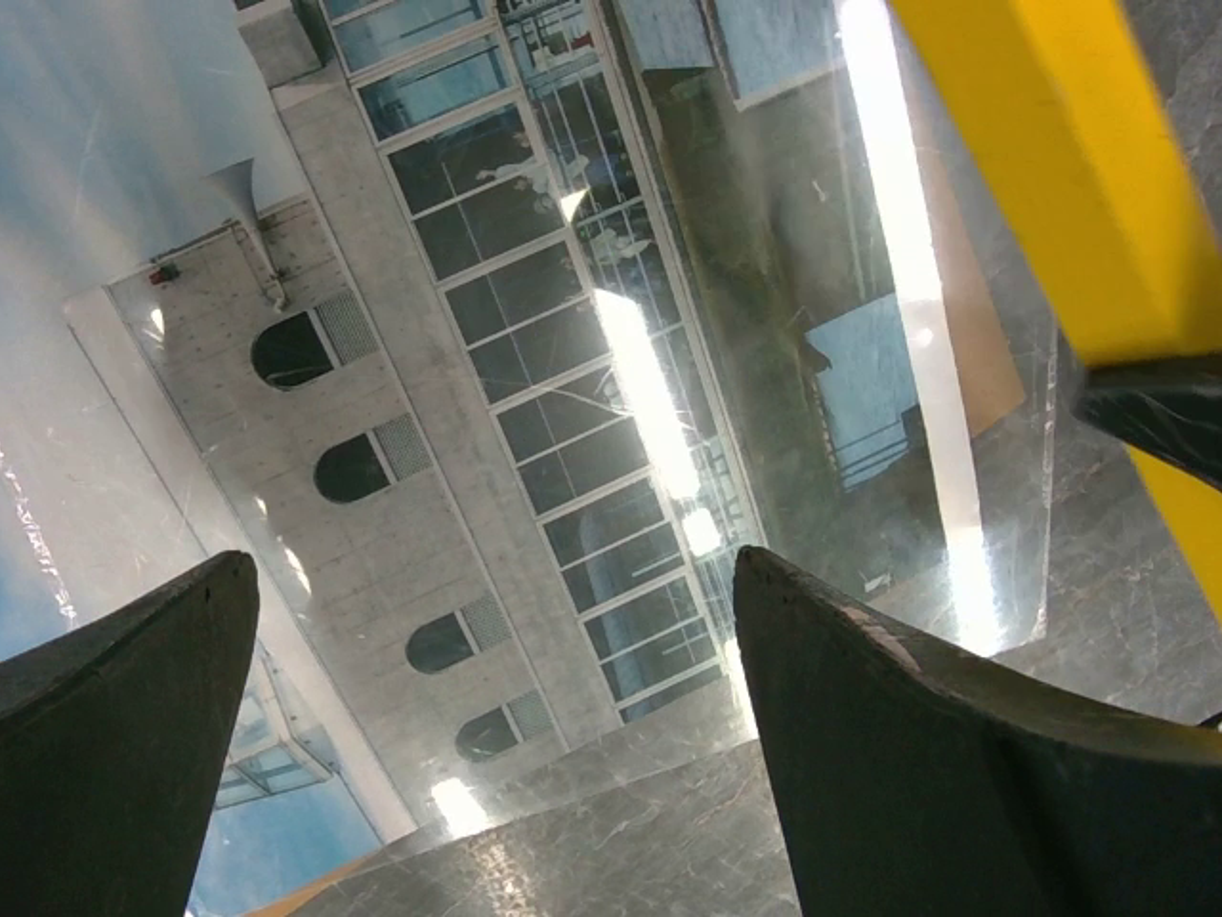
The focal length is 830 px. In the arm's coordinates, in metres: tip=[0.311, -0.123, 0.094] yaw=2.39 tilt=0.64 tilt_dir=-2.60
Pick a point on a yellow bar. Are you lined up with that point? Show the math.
Yellow bar: at (1037, 65)
Going straight down, the gripper lands at: (432, 452)
Gap right in the image: about 0.086 m
Gap up in the image: about 0.083 m
Image right, in the arm's axes = (cos(yaw), sin(yaw)) = (cos(2.39), sin(2.39)) = (-0.731, 0.683)
Image up, in the arm's axes = (-sin(yaw), cos(yaw)) = (-0.683, -0.731)
Move = gap right * image right + gap up * image up = 0.086 * (-0.731, 0.683) + 0.083 * (-0.683, -0.731) = (-0.120, -0.002) m
New position = tip + move = (0.311, -0.123) + (-0.120, -0.002) = (0.191, -0.125) m
Distance to move = sqrt((-0.120)^2 + (-0.002)^2) = 0.120 m
Lined up (within 0.02 m)? 0.120 >= 0.02, so no
